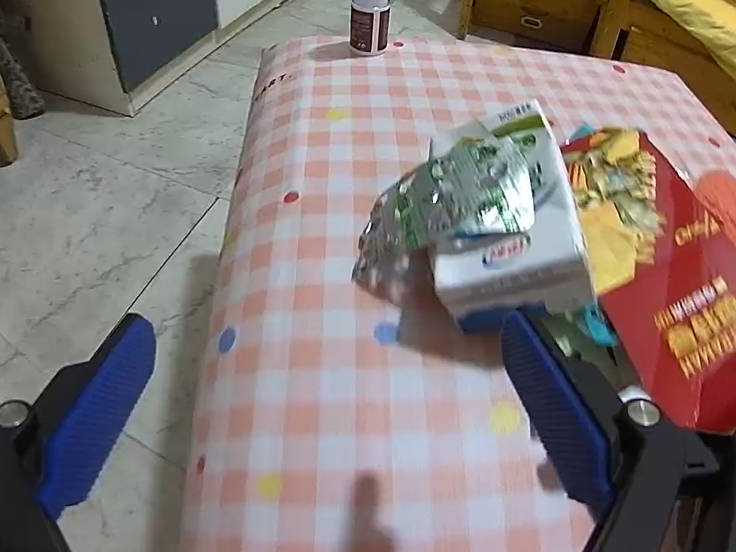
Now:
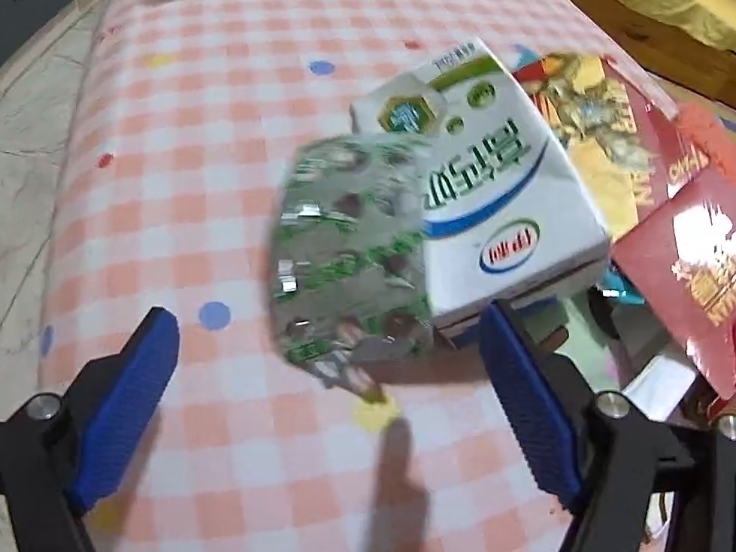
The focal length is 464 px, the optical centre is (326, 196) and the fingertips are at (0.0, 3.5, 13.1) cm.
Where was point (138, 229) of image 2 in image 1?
[323, 260]
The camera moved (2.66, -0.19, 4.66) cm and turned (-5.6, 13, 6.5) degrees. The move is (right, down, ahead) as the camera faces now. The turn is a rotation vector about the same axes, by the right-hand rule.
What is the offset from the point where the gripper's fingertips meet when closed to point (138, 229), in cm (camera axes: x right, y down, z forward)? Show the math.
Match in image 1: (323, 260)
Lens distortion: too large to triangulate
Depth ≈ 18.2 cm
Right of the camera ≈ -7.8 cm
Down from the camera ≈ 1.4 cm
Offset = (right, down, depth) - fingertips = (-7.8, 1.4, 18.2) - (0.0, 3.5, 13.1) = (-7.8, -2.1, 5.1) cm
Between the fingers? no
